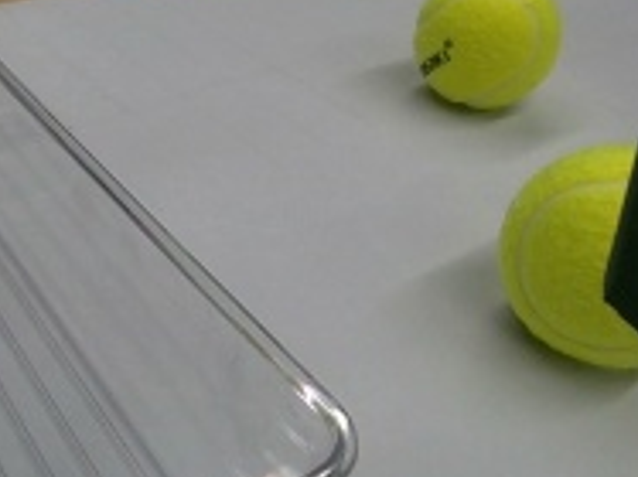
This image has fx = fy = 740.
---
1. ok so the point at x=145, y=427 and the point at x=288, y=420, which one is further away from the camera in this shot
the point at x=145, y=427
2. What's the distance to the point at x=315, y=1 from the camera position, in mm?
477 mm
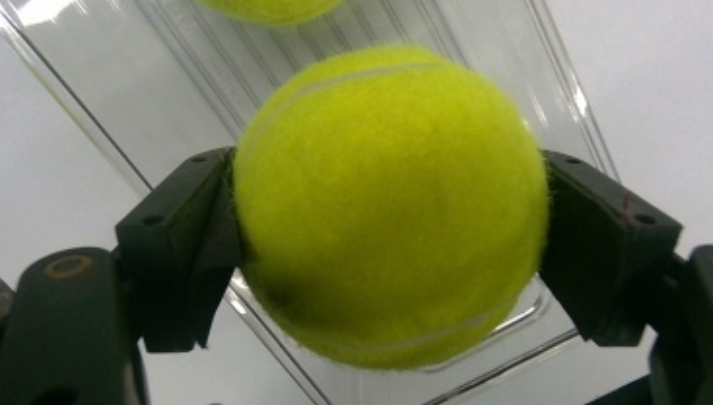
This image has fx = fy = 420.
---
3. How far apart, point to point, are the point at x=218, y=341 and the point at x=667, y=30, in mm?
229 mm
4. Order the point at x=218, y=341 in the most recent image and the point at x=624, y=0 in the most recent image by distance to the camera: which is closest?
the point at x=624, y=0 in the most recent image
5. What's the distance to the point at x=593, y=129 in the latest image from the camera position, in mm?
170 mm
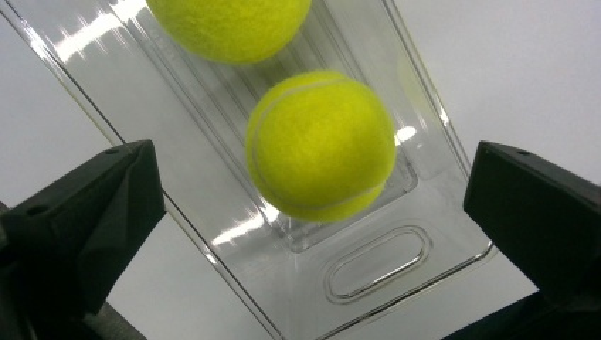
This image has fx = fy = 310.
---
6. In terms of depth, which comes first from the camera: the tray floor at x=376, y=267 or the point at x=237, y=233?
the tray floor at x=376, y=267
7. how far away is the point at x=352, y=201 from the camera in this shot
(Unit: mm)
126 mm
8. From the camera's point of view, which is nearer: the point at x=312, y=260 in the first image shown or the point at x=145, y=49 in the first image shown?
the point at x=312, y=260 in the first image shown
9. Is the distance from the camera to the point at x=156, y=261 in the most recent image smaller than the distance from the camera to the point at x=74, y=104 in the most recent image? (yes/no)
no
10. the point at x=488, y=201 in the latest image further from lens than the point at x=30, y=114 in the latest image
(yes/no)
no
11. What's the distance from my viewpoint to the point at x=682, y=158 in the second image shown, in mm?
175 mm
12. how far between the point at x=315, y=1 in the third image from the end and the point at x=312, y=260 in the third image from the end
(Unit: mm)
263 mm
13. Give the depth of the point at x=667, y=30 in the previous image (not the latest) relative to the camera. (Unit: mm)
158 mm
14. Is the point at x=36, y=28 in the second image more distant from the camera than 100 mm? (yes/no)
yes
